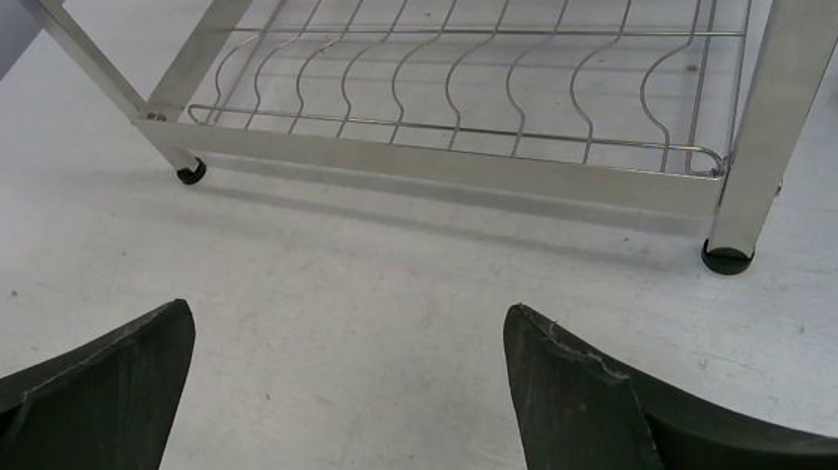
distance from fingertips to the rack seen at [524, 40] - 35 centimeters
